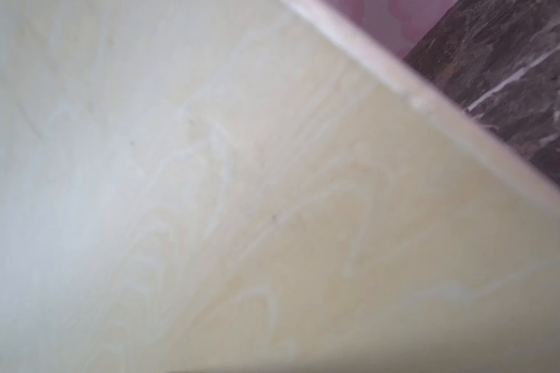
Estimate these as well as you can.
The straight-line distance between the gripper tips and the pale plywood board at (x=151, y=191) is 0.064 metres.
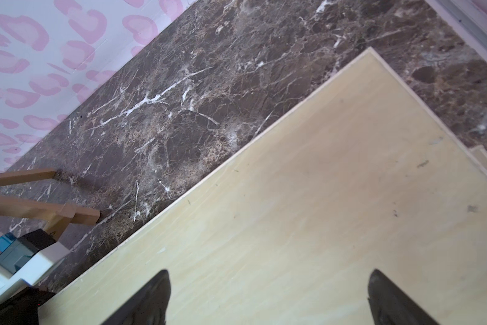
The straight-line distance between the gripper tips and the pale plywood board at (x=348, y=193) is 0.109 metres.
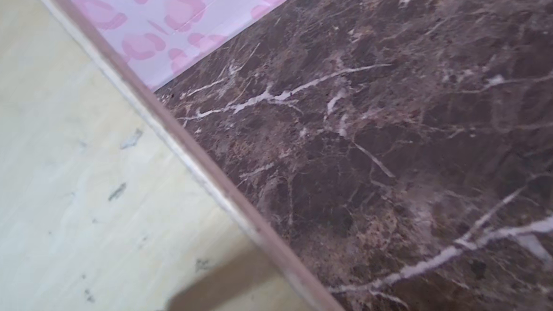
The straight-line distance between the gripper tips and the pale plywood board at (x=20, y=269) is 0.105 metres.
